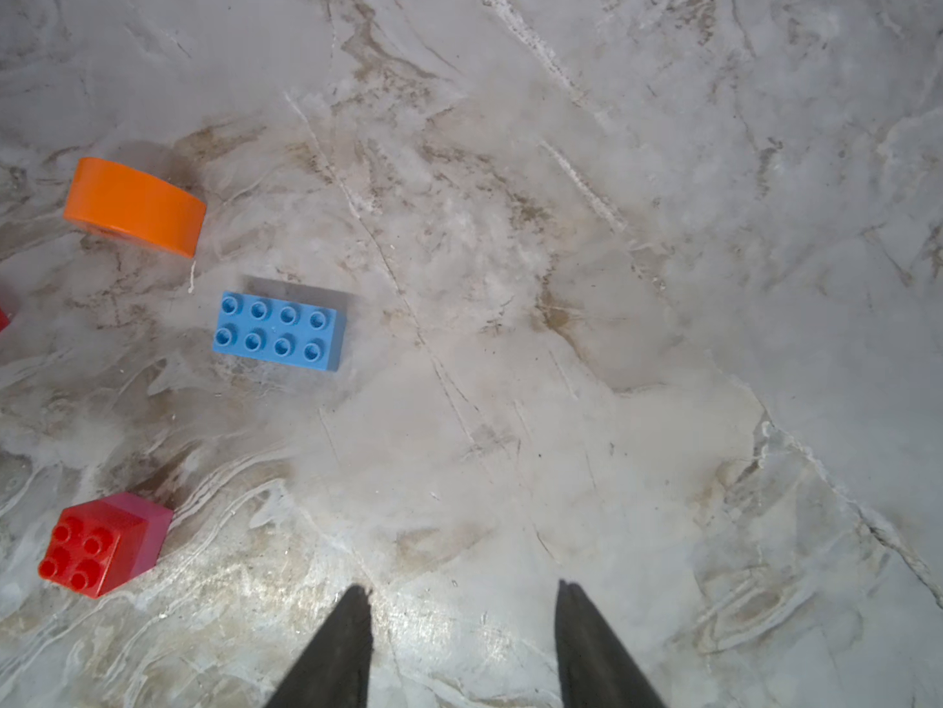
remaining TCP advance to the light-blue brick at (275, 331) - 15.4 cm
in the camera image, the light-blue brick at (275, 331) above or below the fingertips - above
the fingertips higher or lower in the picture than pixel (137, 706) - higher
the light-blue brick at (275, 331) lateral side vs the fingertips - left
